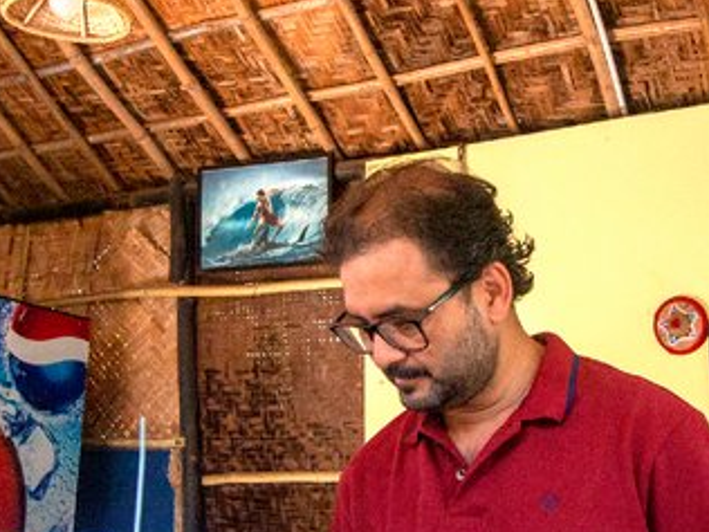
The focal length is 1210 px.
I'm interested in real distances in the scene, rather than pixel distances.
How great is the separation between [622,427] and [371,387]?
3.43m

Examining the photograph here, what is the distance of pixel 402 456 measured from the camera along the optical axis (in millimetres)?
2060

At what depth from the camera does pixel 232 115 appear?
5.60 meters

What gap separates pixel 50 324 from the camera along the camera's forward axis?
5.89m

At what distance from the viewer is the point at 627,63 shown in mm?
4693

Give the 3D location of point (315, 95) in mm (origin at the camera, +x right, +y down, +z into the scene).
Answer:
(-165, -748, 5354)

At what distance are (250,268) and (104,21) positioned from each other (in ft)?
6.23

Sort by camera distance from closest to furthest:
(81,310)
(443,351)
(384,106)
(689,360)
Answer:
(443,351) → (689,360) → (384,106) → (81,310)

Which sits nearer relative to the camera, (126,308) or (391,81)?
(391,81)

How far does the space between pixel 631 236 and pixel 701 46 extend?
78 centimetres

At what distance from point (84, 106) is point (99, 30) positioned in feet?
6.65

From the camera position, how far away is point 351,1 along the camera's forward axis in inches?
194

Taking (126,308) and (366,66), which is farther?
(126,308)

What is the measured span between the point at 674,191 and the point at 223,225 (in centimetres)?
215

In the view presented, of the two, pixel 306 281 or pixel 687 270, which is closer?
pixel 687 270

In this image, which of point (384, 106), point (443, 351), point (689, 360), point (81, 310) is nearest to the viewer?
point (443, 351)

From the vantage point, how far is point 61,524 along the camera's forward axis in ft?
19.0

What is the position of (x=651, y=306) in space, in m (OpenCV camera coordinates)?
(1.15, 0.16, 4.58)

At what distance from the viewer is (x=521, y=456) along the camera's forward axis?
187 cm

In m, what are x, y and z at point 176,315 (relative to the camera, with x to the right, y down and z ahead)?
(-0.84, 0.24, 5.86)

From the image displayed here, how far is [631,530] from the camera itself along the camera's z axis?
1.77m

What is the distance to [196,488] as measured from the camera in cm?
565

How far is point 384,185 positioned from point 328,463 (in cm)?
353
